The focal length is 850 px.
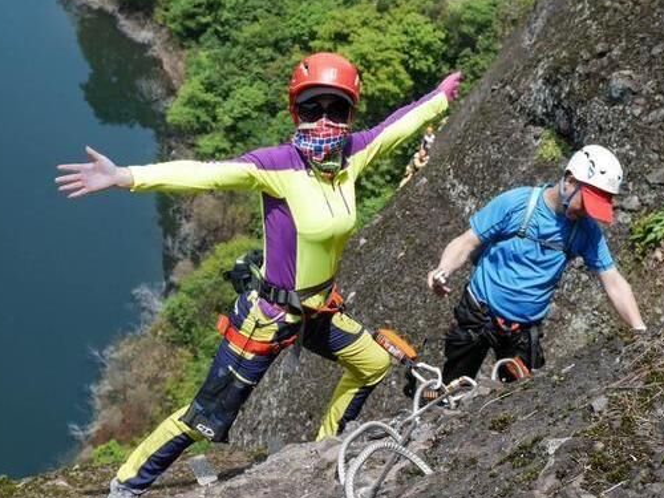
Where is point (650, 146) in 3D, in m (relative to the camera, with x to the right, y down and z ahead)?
(3.18, -1.02, 8.40)

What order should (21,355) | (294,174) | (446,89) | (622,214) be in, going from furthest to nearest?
1. (21,355)
2. (622,214)
3. (446,89)
4. (294,174)

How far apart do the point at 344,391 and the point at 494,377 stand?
3.75 feet

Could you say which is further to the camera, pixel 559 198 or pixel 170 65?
pixel 170 65

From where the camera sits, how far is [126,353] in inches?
1221

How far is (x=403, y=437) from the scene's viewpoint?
455cm

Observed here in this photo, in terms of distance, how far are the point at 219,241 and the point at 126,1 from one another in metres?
24.3

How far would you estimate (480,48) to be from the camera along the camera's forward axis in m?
35.3

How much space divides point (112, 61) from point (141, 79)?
234cm

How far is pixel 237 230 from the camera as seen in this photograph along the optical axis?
33683mm

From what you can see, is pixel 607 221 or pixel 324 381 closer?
pixel 607 221

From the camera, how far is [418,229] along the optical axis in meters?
11.0

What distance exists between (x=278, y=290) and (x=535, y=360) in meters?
1.87

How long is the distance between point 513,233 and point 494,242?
0.56ft

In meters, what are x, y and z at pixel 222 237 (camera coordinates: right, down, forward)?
(-4.36, -0.48, 34.15)

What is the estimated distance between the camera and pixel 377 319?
1033 cm

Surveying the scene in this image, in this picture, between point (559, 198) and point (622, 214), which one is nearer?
point (559, 198)

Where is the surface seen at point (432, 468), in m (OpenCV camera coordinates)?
(0.51, 1.11, 4.33)

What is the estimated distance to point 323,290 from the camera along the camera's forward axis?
5112 millimetres

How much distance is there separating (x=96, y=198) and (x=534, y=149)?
102 ft

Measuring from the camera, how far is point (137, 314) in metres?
34.9

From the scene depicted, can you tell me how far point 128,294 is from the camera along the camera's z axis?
1396 inches

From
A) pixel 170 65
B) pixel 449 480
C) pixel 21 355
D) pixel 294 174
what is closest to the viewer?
pixel 449 480
